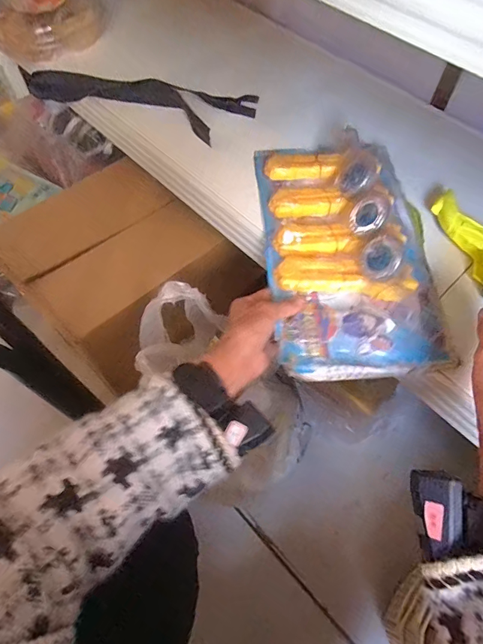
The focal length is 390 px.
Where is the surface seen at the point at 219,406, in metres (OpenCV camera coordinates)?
(-0.020, 0.075, 0.350)

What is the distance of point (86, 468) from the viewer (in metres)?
0.29

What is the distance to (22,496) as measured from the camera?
0.27 m

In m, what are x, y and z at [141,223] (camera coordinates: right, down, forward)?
(-0.169, -0.166, 0.663)

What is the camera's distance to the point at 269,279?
440mm

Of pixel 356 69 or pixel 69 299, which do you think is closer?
pixel 69 299

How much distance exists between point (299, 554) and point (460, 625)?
39.9 cm

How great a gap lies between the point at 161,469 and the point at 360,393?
1.226 ft

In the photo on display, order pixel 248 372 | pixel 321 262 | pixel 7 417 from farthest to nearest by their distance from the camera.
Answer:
1. pixel 7 417
2. pixel 321 262
3. pixel 248 372

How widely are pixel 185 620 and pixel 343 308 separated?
49.9 cm

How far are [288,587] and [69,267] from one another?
0.59 meters

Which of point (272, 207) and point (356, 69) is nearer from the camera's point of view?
point (272, 207)

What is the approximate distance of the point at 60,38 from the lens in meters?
0.65

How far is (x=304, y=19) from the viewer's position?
1.952 ft

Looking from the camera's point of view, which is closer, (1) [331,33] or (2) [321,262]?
(2) [321,262]

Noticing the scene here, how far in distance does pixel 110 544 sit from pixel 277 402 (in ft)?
1.30

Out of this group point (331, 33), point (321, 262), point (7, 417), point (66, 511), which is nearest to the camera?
point (66, 511)

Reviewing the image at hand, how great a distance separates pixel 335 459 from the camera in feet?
2.20

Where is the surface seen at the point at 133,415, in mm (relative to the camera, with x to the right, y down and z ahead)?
(-88, 76, 321)

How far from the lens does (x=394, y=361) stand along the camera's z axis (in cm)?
39.9

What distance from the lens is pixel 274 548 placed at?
2.059 ft

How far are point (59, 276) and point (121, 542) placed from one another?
0.40 metres

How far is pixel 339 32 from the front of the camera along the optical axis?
1.979 ft
